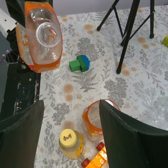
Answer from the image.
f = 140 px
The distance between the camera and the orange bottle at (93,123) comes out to 31.6 cm.
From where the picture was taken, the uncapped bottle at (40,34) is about 17.2 cm away.
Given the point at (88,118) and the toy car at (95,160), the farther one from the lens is the toy car at (95,160).
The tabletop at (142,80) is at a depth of 54.8 cm.
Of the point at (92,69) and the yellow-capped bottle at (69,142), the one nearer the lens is the yellow-capped bottle at (69,142).
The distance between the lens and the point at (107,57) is 60.7 cm.
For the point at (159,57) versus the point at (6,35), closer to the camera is the point at (6,35).
